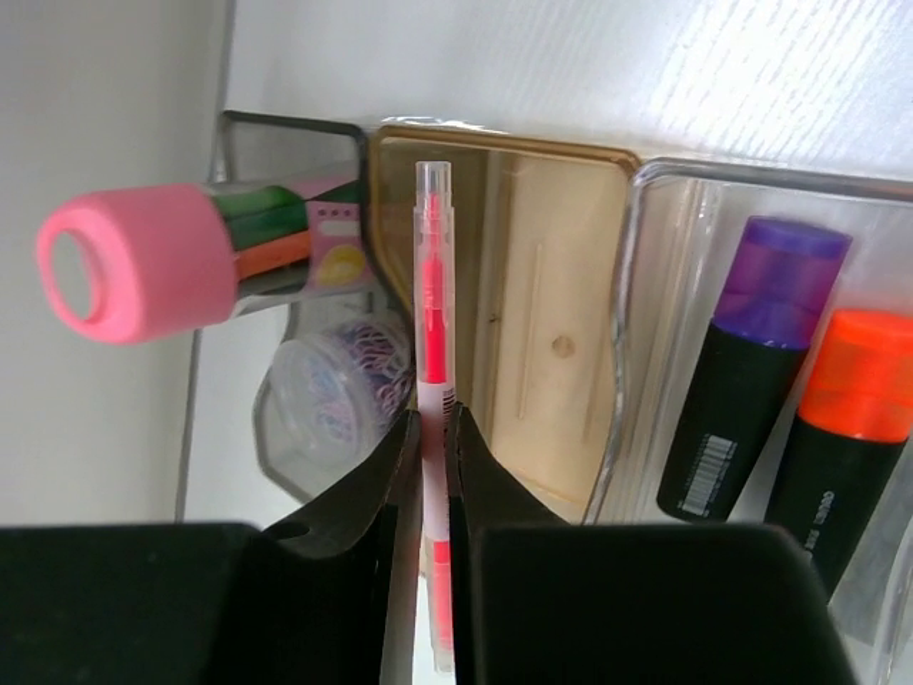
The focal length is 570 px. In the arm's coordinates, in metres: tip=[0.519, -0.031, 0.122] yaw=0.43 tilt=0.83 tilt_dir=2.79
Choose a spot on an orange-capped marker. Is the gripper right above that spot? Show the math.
Orange-capped marker: pixel (853, 417)
Spot straight below the gripper: (586, 337)
Gap right in the picture ~ 0.087 m
Gap up in the picture ~ -0.004 m
Picture right, in the arm's axes = (cos(yaw), sin(yaw)) = (cos(0.43), sin(0.43)) = (0.909, 0.417)
Picture up, in the arm's axes = (-sin(yaw), cos(yaw)) = (-0.417, 0.909)
Move = gap right * picture right + gap up * picture up = 0.087 * (0.909, 0.417) + (-0.004) * (-0.417, 0.909) = (0.081, 0.033) m
New position = tip + move = (0.519, -0.031) + (0.081, 0.033) = (0.600, 0.002) m
Distance to move = sqrt(0.081**2 + 0.033**2) = 0.087 m
Lined up (within 0.02 m)? 0.087 >= 0.02, so no
